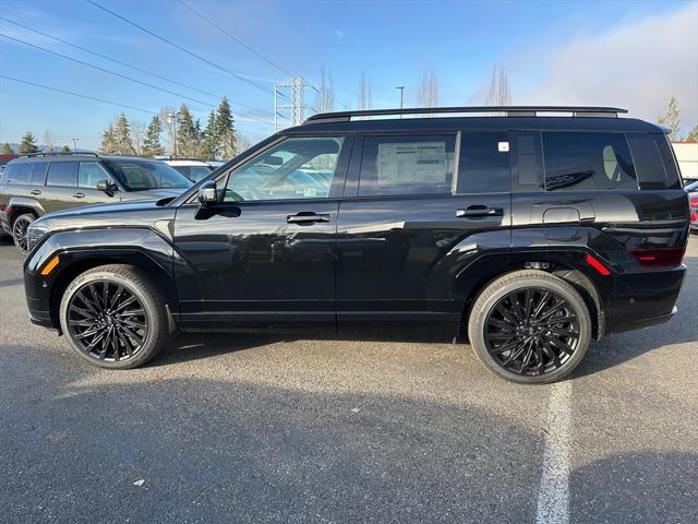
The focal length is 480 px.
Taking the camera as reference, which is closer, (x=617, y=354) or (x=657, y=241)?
(x=657, y=241)

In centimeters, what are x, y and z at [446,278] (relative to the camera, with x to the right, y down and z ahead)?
(72, 12, 353)

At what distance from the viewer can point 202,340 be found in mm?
4516

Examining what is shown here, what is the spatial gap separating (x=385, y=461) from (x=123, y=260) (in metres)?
2.49

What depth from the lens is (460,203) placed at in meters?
3.45

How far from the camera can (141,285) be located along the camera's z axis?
3713mm

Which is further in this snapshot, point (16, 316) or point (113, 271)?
point (16, 316)

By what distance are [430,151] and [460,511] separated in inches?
93.9

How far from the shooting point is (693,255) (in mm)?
8531

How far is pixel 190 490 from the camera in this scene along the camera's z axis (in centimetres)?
244

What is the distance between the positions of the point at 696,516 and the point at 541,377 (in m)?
1.37

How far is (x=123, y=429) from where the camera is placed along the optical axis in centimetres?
300

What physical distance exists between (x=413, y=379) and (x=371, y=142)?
182cm

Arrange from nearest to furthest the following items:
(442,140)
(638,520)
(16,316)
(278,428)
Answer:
(638,520) → (278,428) → (442,140) → (16,316)

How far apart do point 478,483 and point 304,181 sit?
2348mm

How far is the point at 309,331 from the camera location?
3.82 m

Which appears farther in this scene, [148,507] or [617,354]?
[617,354]

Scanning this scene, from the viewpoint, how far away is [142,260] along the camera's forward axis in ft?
12.1

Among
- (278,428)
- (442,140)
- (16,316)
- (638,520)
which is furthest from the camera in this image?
(16,316)

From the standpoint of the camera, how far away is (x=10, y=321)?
5.11 meters

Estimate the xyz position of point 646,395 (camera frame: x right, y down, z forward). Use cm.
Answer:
(212, 95, 341)

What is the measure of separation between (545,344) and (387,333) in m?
1.51

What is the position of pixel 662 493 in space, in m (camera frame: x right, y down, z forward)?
(1.56, 1.15, 2.38)
